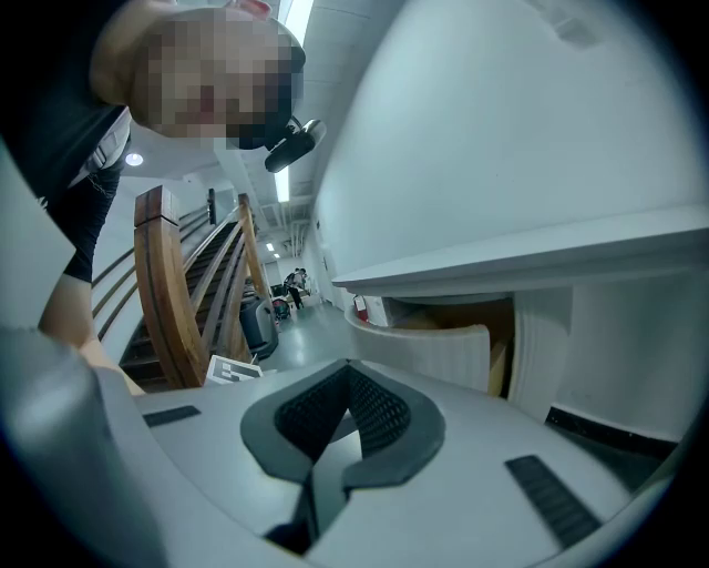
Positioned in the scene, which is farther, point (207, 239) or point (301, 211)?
point (301, 211)

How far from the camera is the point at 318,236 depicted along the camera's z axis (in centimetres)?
358.8

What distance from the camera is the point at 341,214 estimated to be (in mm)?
1983

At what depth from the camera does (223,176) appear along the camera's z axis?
4569mm

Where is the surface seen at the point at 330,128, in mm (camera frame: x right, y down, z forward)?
(-286, -1769, 1521)

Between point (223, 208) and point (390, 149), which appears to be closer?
point (390, 149)

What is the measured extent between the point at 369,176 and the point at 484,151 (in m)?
0.905

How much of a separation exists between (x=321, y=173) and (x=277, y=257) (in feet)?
12.812

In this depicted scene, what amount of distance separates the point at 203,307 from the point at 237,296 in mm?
667

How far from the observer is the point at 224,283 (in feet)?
3.510

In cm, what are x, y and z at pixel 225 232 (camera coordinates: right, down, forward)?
(-141.6, -53.5, 151.8)

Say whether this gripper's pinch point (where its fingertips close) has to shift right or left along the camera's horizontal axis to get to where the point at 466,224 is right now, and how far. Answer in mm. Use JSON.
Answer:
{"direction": "right", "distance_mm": 471}

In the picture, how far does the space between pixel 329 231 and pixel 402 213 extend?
1.933 m

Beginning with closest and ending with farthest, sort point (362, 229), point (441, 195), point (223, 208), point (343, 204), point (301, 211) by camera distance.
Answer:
point (441, 195)
point (362, 229)
point (343, 204)
point (301, 211)
point (223, 208)

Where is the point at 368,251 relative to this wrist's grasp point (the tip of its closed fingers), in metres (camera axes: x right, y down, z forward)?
(0.130, -0.341, 1.469)

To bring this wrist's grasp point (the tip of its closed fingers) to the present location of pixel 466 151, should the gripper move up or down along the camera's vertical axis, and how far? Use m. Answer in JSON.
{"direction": "up", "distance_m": 0.556}

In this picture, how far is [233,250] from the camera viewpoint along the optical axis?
1.572m

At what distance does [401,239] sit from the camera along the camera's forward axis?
1.058 m

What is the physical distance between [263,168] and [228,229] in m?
1.194

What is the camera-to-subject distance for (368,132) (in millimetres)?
985

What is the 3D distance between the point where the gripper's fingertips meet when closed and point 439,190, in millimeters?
839

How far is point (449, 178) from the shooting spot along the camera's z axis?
601 millimetres

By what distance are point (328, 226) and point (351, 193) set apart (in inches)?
48.76

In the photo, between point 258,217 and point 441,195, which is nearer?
point 441,195

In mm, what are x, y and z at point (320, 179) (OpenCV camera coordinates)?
(-557, -1638, 2411)

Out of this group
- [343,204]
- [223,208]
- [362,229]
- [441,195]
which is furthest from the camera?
[223,208]

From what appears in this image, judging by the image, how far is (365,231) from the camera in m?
1.527
